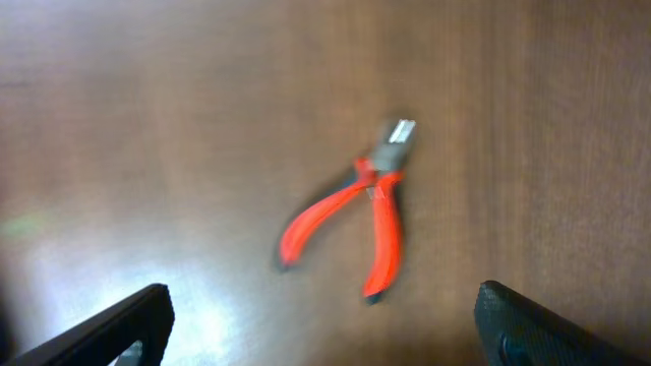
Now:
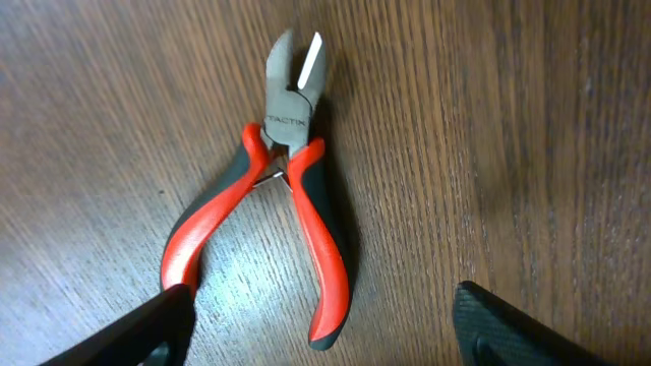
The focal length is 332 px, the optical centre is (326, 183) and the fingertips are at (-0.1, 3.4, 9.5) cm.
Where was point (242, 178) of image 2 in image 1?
[350, 186]
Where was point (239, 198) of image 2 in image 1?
[344, 198]
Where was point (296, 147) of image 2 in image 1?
[386, 171]
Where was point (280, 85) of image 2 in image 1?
[382, 140]
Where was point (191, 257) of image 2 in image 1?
[304, 232]
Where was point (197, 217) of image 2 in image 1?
[317, 206]
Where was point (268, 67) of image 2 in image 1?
[377, 131]
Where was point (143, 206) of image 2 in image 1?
[276, 200]
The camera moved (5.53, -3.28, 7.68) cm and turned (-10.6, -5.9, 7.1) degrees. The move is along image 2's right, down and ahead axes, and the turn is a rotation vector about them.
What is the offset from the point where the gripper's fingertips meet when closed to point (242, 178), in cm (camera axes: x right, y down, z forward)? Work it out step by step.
In image 1: (350, 186)
Lens distortion: small
With the camera's turn undone = (350, 186) rotated by (10.6, 5.9, -7.1) degrees = (382, 118)
Parallax in x = 382 − 242 = 140 px
Pixels from centre = 382 − 326 = 56 px
Depth = (focal length × move right − pixels from centre × move ahead) ÷ parallax = (332 × 5.53 − 56 × 7.68) ÷ 140 = (1835.96 − 430.08) ÷ 140 = 1405.88 ÷ 140 = 10.0 cm
Right of the camera = (x − centre x) × depth ÷ focal length = (242 − 326) × 10.0 ÷ 332 = -2.5 cm
Down from the camera = (y − centre y) × depth ÷ focal length = (178 − 183) × 10.0 ÷ 332 = -0.2 cm
From the fingertips = (right, down, depth) − fingertips = (-2.5, -0.2, 10.0) − (-0.1, 3.4, 9.5) = (-2.4, -3.6, 0.5) cm
Between the fingers? no
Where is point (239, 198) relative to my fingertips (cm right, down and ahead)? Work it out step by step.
In image 1: (344, 198)
Lens distortion: small
With the camera's turn undone = (344, 198) rotated by (10.6, 5.9, -7.1) degrees = (377, 132)
Parallax in x = 377 − 239 = 138 px
Pixels from centre = 377 − 326 = 51 px
Depth = (focal length × move right − pixels from centre × move ahead) ÷ parallax = (332 × 5.53 − 51 × 7.68) ÷ 138 = (1835.96 − 391.68) ÷ 138 = 1444.28 ÷ 138 = 10.5 cm
Right of the camera = (x − centre x) × depth ÷ focal length = (239 − 326) × 10.5 ÷ 332 = -2.8 cm
Down from the camera = (y − centre y) × depth ÷ focal length = (198 − 183) × 10.5 ÷ 332 = 0.5 cm
From the fingertips = (right, down, depth) − fingertips = (-2.8, 0.5, 10.5) − (-0.1, 3.4, 9.5) = (-2.7, -2.9, 1.0) cm
Between the fingers? no
